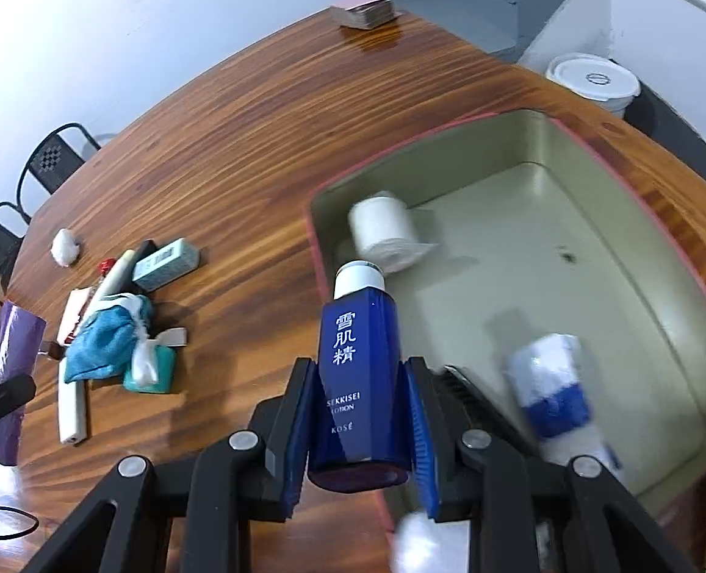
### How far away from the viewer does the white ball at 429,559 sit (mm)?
Roughly 106 mm.

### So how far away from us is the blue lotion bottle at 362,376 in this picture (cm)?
Roughly 10.6 cm.

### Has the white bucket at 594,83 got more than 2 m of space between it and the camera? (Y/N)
N.

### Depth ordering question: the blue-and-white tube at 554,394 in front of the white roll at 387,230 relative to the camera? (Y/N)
Y.

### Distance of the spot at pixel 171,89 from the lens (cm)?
Roughly 161.4 cm.

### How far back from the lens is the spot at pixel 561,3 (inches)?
Roughly 31.8 in.

